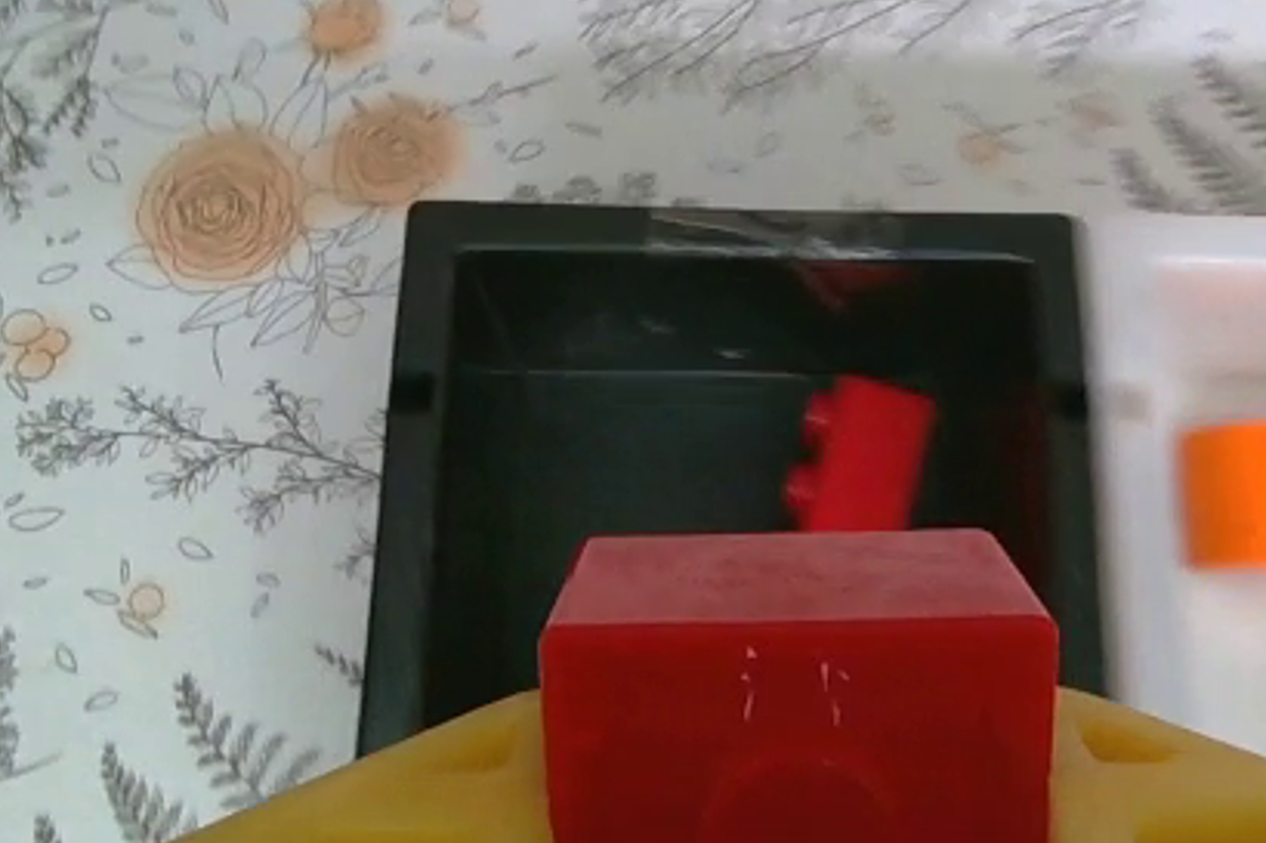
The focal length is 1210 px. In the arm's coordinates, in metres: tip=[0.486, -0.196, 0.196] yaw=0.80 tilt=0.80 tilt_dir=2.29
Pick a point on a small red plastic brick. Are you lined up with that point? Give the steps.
Small red plastic brick: pixel (801, 724)
Spot straight below the gripper: (796, 750)
Error right in the image ≈ -0.001 m
Error up in the image ≈ 0.001 m
Image right, in the arm's axes = (cos(yaw), sin(yaw)) = (cos(0.80), sin(0.80)) = (0.697, 0.717)
Image up, in the arm's axes = (-sin(yaw), cos(yaw)) = (-0.717, 0.697)
Move = error right × image right + error up × image up = -0.001 × (0.697, 0.717) + 0.001 × (-0.717, 0.697) = (-0.001, 0.000) m
New position = tip + move = (0.486, -0.196) + (-0.001, 0.000) = (0.485, -0.196) m
Distance to move = √((-0.001)² + 0.000²) = 0.001 m
Lined up (within 0.02 m)? 0.001 < 0.02, so yes
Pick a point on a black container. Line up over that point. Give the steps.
Black container: pixel (609, 369)
Spot straight below the gripper: (796, 750)
Error right in the image ≈ -0.026 m
Error up in the image ≈ 0.082 m
Image right, in the arm's axes = (cos(yaw), sin(yaw)) = (cos(0.80), sin(0.80)) = (0.697, 0.717)
Image up, in the arm's axes = (-sin(yaw), cos(yaw)) = (-0.717, 0.697)
Move = error right × image right + error up × image up = -0.026 × (0.697, 0.717) + 0.082 × (-0.717, 0.697) = (-0.077, 0.039) m
New position = tip + move = (0.486, -0.196) + (-0.077, 0.039) = (0.409, -0.157) m
Distance to move = √((-0.077)² + 0.039²) = 0.086 m
Already lined up (within 0.02 m)? 0.086 ≥ 0.02, so no
